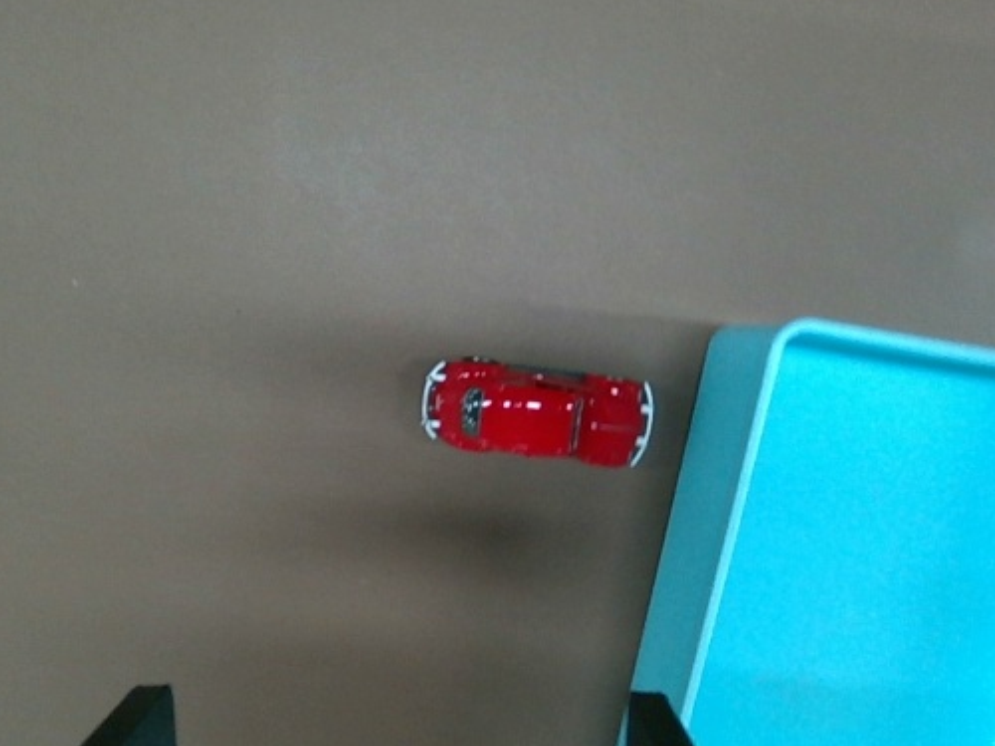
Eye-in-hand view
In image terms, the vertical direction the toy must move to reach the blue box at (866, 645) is down.
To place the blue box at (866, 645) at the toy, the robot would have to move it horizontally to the left in the image.
